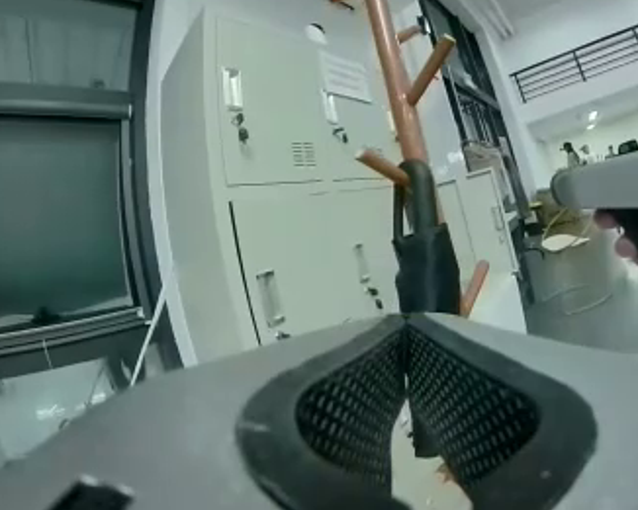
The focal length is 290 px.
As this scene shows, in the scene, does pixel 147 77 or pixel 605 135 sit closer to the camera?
pixel 147 77

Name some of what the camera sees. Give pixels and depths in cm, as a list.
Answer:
- stand [390,75]: 31.9 cm
- umbrella [425,256]: 29.0 cm

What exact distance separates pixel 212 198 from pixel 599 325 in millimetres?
2166

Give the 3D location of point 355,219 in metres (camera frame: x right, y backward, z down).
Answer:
(0.097, -0.816, -0.095)

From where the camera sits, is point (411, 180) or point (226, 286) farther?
point (226, 286)

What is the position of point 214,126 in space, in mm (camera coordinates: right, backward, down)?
(-226, -577, -252)

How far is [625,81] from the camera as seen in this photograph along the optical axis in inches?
128.04

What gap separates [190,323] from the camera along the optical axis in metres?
0.88

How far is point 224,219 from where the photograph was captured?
588 mm

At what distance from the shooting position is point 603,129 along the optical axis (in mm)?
4291

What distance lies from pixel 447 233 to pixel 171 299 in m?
1.03

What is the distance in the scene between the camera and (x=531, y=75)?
464.0cm

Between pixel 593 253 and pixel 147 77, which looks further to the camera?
pixel 593 253

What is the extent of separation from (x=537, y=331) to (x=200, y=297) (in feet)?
6.60

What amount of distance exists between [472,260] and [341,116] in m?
0.77

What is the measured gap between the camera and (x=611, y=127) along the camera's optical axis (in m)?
4.14

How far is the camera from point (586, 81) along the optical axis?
12.676 ft

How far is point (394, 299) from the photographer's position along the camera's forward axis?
0.89 m
